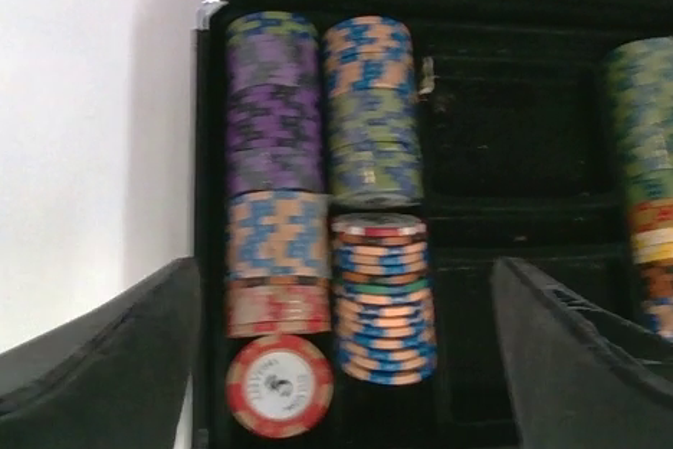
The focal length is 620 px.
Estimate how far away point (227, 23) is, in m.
0.270
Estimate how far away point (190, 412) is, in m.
0.235
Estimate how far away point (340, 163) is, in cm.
26.0
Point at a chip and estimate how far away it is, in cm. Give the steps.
Position in the image: (281, 380)
Edge pixels: (226, 387), (332, 387)
Span in the image = 332 - 226 = 106 px
Real span ≈ 4.2 cm
Distance = focal length · real span / span in the image = 620 · 4.2 / 106 = 24.6 cm
